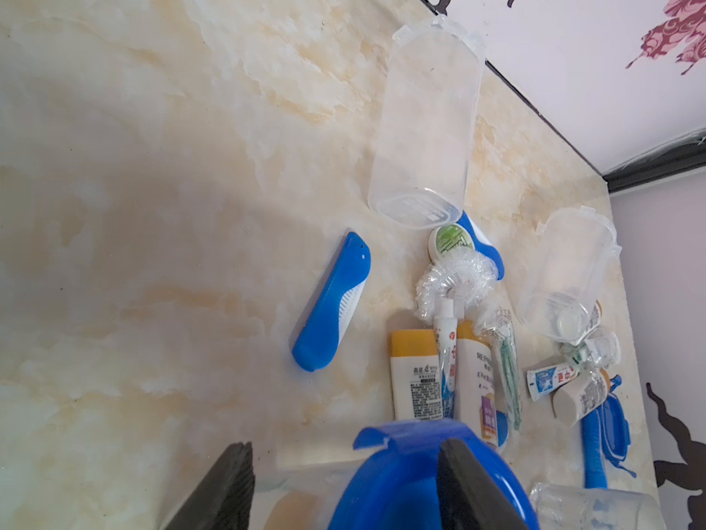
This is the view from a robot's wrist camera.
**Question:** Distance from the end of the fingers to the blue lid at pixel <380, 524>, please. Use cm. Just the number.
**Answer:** 1.7

